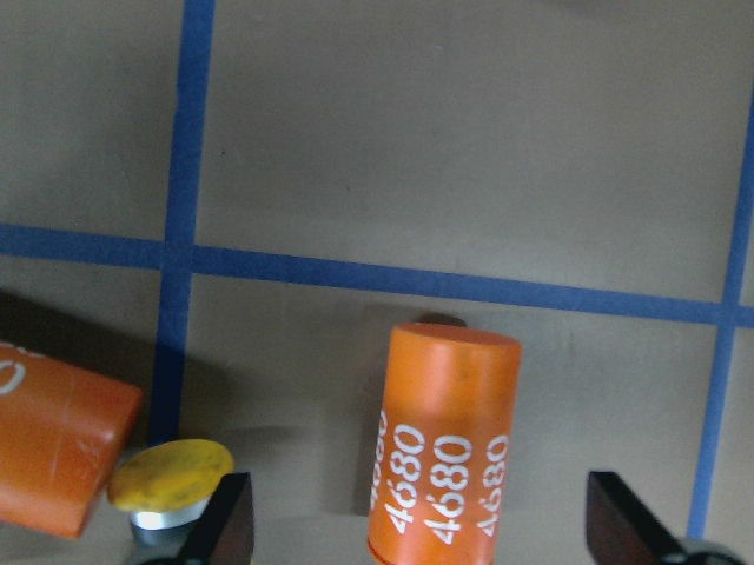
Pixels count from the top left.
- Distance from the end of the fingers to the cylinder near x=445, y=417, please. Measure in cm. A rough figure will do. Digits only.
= 2
